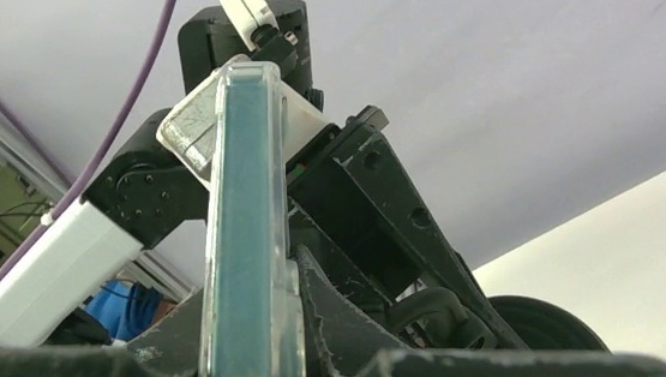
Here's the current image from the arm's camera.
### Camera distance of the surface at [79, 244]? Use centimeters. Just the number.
33.1

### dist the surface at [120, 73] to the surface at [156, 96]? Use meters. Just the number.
0.053

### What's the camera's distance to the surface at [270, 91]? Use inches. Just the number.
4.1

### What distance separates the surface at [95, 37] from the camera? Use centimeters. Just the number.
60.8

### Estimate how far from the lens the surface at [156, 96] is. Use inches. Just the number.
25.3

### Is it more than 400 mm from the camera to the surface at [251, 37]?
No

